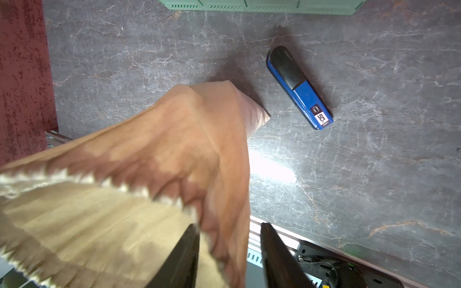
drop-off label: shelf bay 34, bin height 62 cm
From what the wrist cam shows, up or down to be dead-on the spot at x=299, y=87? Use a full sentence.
Aiming the end effector at the spot at x=299, y=87 requires, in the camera image, a move up.
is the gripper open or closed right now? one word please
open
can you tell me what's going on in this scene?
a camera looks down at a grey marbled surface where a blue and black object is lying. a piece of tan fabric with a ruffled edge fills much of the left side, and dark gripper fingers poke in at the bottom. there's also part of a green item at the top and a dark red patch in the upper left corner.
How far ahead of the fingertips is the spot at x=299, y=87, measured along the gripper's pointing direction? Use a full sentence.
The remaining forward travel before the fingers are even with the spot at x=299, y=87 is 0.197 m.
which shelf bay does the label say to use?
the label says shelf bay 34.
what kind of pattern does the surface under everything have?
grey marbling with pale veins
